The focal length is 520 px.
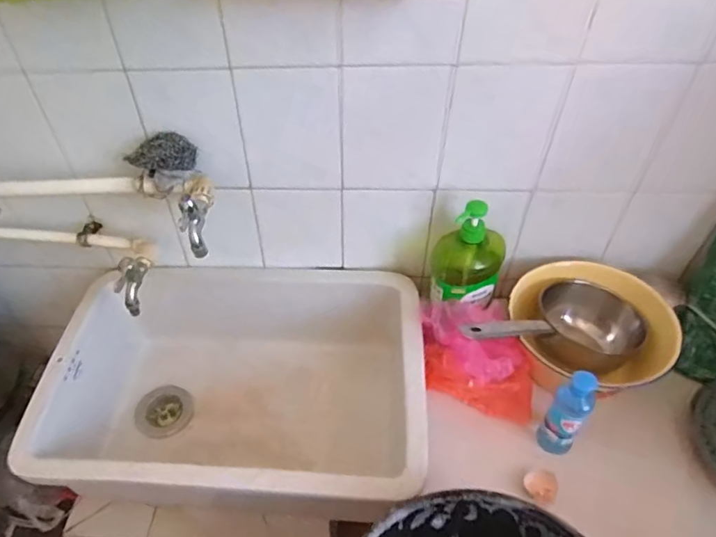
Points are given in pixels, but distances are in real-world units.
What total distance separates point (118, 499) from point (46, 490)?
0.15 metres

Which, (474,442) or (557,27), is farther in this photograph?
(474,442)

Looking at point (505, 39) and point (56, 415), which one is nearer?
point (505, 39)

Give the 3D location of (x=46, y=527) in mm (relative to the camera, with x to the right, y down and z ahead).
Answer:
(-694, 578, 1069)

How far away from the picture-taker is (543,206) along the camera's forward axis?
0.83m

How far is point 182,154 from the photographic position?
2.466ft

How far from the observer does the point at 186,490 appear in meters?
1.11

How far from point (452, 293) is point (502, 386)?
0.17 meters

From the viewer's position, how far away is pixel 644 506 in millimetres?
781

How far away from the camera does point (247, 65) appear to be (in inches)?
27.65

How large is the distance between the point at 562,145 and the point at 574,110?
0.05m

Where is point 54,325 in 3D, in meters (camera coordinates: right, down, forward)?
(-0.651, 0.122, 1.049)

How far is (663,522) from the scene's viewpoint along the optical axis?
76.1 cm

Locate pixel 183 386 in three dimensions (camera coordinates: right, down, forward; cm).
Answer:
(-33.5, 22.6, 95.0)

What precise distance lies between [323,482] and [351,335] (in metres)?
0.36

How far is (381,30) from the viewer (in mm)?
659

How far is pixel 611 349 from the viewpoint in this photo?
86.6 centimetres

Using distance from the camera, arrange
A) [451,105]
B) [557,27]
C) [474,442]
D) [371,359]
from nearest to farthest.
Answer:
[557,27] < [451,105] < [474,442] < [371,359]

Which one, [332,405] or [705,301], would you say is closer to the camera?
[705,301]

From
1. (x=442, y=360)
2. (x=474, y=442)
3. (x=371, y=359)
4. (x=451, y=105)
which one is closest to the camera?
(x=451, y=105)

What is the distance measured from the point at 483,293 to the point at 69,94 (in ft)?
2.53

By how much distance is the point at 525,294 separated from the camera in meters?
0.85

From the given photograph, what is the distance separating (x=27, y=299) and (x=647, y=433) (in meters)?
1.14
